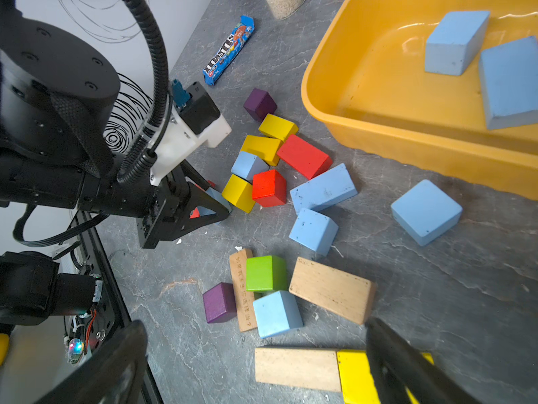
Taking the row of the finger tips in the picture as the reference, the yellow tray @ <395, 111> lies above it.
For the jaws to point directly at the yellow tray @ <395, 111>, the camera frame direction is up.
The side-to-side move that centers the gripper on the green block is 0.8 centimeters right.
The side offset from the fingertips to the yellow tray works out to 13.3 centimeters right.
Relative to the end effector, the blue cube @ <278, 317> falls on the right.
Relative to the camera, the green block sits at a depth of 21.2 centimeters.
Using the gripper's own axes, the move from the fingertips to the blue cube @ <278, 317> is 1.9 centimeters right, 7.9 centimeters down and 6.7 centimeters forward.
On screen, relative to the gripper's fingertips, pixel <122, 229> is higher.
